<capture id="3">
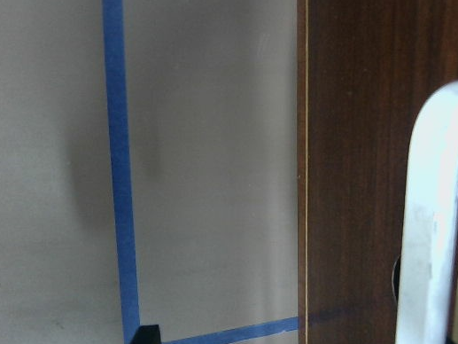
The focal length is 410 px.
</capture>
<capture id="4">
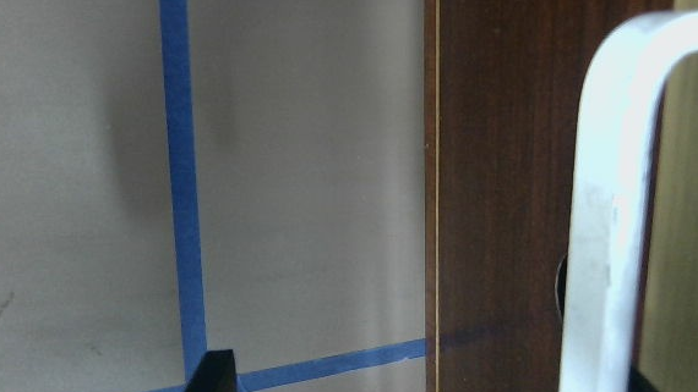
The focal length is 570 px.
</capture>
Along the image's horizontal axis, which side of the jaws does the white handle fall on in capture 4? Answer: right
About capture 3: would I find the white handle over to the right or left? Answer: right
